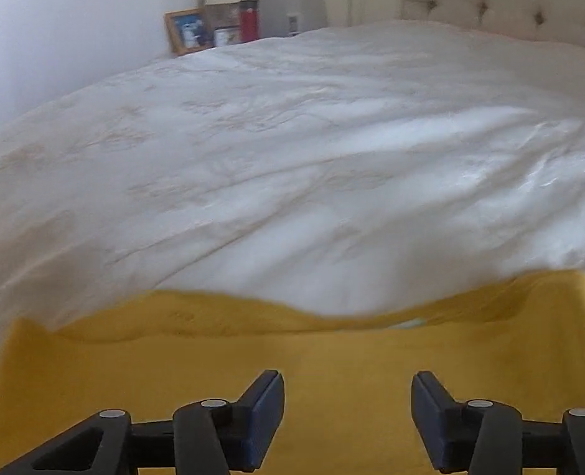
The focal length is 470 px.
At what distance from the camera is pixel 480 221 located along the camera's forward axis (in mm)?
373

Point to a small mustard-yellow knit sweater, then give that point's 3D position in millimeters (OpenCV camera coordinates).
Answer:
(355,359), at (35, 69, 254)

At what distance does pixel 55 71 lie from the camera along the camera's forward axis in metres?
1.29

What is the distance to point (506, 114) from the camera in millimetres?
544

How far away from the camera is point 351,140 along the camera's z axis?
1.633 ft

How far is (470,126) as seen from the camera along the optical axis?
1.716ft

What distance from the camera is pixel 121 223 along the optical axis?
384 millimetres

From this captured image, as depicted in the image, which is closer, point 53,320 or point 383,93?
point 53,320

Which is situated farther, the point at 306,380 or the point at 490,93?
the point at 490,93

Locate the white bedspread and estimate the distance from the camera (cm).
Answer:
(355, 160), 45.8 cm

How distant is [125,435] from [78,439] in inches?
0.46

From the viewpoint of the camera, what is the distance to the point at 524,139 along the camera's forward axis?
495mm

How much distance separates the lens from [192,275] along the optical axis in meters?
0.33

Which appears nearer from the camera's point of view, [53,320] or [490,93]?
[53,320]

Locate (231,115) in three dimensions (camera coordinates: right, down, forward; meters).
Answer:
(-0.082, -0.160, 0.592)

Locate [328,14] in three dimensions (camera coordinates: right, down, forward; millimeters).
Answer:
(105, -760, 1450)

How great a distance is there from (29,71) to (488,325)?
4.807 feet

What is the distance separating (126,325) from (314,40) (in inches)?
35.48

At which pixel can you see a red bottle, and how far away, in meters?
[250, 20], 1.336 meters

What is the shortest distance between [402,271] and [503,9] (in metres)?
1.16
